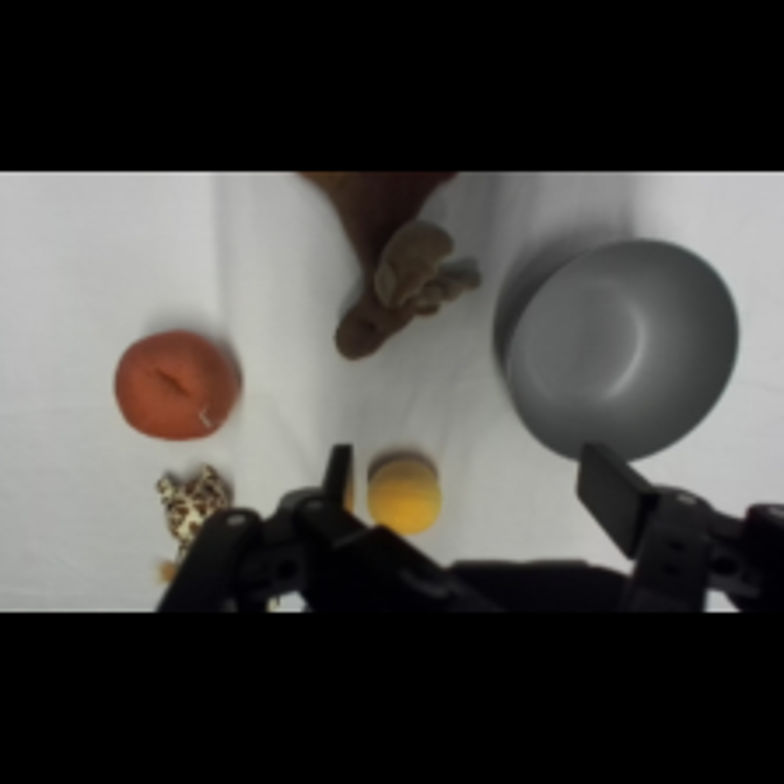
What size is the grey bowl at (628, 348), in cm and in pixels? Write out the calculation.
Actual size ≈ 17.0 cm
Opposite edges: (550, 279), (696, 425)
Apparent size = √((696 − 550)² + (425 − 279)²) = 206 px
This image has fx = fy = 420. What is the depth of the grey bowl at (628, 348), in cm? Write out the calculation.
Distance = focal length × actual size / apparent size = 420 × 17.0 / 206 = 34.7 cm
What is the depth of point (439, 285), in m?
0.34
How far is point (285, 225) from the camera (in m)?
0.35
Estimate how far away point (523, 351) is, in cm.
37.5
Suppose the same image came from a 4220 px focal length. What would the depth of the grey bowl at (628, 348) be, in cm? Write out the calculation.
Distance = focal length × actual size / apparent size = 4220 × 17.0 / 206 = 348.3 cm
